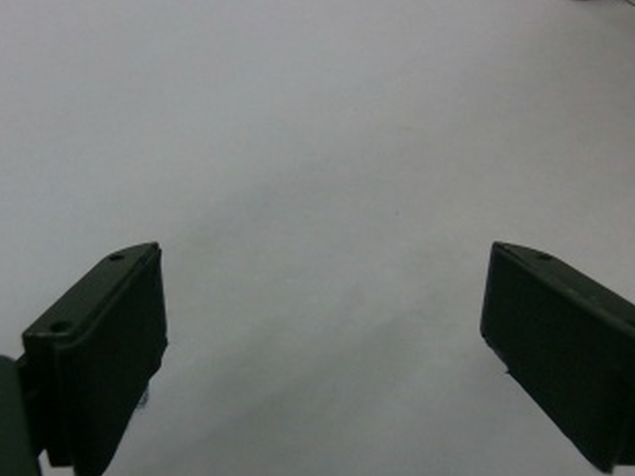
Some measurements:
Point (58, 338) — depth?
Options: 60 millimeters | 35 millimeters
60 millimeters
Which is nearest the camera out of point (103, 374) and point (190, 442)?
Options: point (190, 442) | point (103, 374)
point (103, 374)
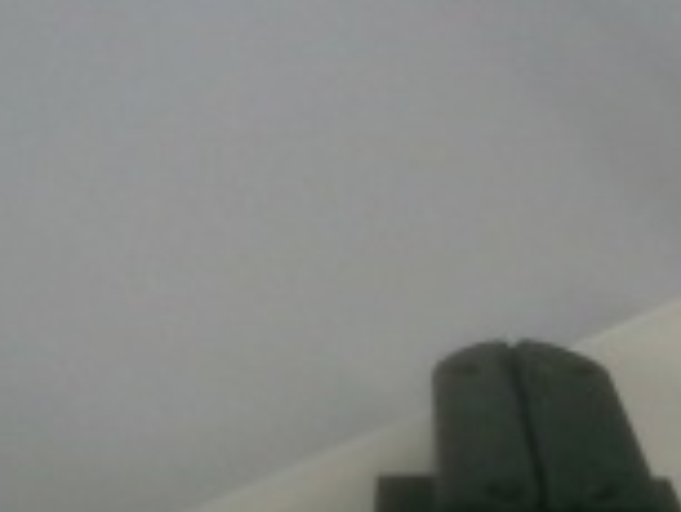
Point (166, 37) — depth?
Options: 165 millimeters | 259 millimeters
165 millimeters
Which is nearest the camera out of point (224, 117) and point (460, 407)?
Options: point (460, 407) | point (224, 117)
point (460, 407)
